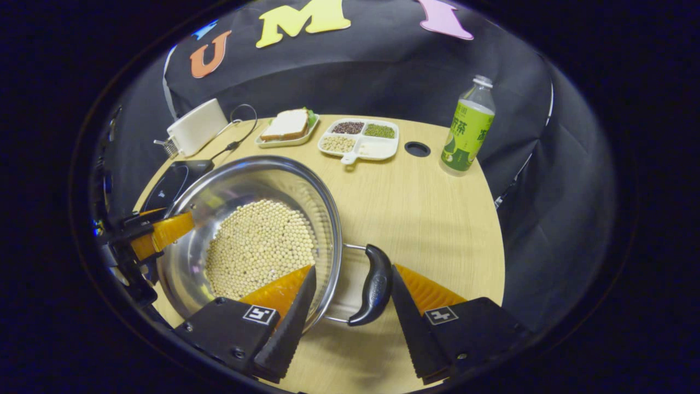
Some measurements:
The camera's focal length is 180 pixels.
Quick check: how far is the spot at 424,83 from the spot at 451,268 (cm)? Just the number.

55.7

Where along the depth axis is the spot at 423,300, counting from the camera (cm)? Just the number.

8.5

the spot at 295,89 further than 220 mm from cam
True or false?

true

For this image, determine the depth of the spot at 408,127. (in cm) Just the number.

39.7

